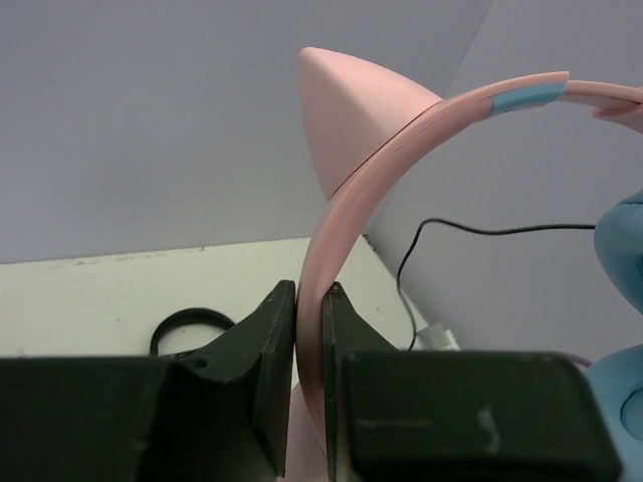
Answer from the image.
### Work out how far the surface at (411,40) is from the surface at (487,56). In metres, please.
0.174 m

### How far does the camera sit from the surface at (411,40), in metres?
Maybe 0.754 m.

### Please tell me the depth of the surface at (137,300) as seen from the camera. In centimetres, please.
Around 71.5 cm.

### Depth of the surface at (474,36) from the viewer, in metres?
I'd estimate 0.821 m.

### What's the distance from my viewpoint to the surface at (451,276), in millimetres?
Depth: 921 mm.

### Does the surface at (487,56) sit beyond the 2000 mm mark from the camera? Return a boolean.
false

